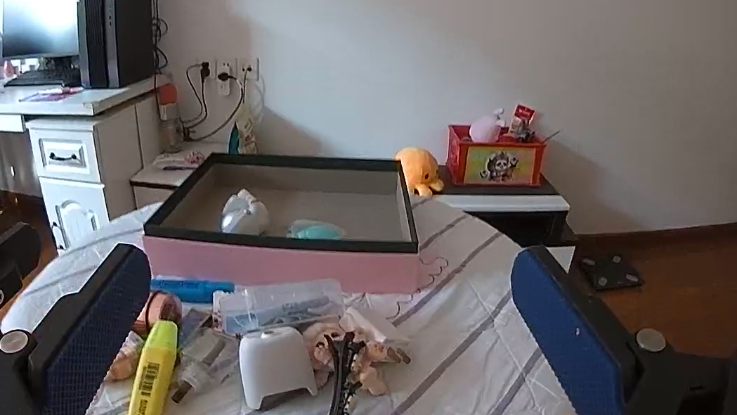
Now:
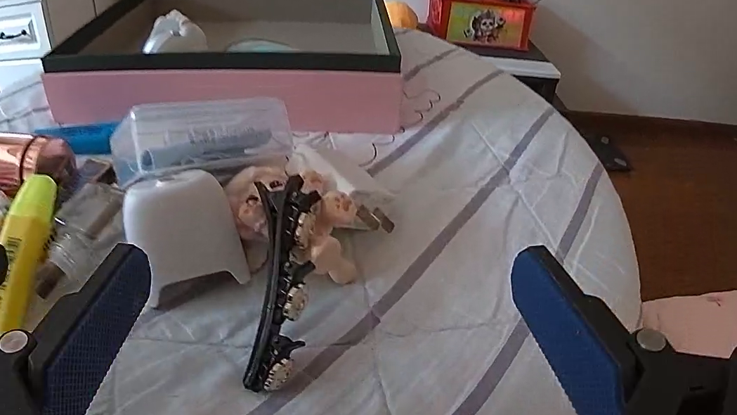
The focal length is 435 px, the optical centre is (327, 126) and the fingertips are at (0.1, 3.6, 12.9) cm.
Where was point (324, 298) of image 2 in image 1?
[366, 403]
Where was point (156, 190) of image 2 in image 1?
[262, 339]
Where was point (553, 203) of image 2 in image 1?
[523, 341]
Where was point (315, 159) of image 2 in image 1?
[359, 317]
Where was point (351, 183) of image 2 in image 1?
[383, 333]
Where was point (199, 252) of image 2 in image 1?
[288, 376]
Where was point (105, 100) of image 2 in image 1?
[195, 263]
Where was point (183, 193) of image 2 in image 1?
[279, 341]
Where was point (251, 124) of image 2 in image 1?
[318, 295]
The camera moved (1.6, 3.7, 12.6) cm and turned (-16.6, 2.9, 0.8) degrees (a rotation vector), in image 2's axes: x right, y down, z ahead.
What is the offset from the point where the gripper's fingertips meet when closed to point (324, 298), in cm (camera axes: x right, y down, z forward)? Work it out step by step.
Same point in image 1: (366, 403)
Lens distortion: too large to triangulate
Estimated depth ≈ 18.5 cm
Right of the camera ≈ -0.1 cm
Down from the camera ≈ 7.8 cm
From the fingertips = (right, down, depth) − fingertips = (-0.1, 7.8, 18.5) − (0.1, 3.6, 12.9) = (-0.2, 4.2, 5.6) cm
Between the fingers? no
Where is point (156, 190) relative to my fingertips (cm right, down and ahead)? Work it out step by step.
Same point in image 1: (262, 339)
Lens distortion: large, but it mostly cancels out here
Corrected for the turn = (262, 339) rotated by (16.6, -2.9, -0.8) degrees = (248, 201)
Parallax in x = 248 − 156 = 92 px
Pixels from centre = 248 − 327 = -79 px
Depth = (focal length × move right − pixels from centre × move ahead) / parallax = (435 × 1.6 − (-79) × 12.6) / 92 = (696 − (-995.4)) / 92 = 1691.4 / 92 = 18.4 cm
Right of the camera ≈ -7.7 cm
Down from the camera ≈ 2.9 cm
From the fingertips = (right, down, depth) − fingertips = (-7.7, 2.9, 18.4) − (0.1, 3.6, 12.9) = (-7.8, -0.7, 5.5) cm
Between the fingers? no
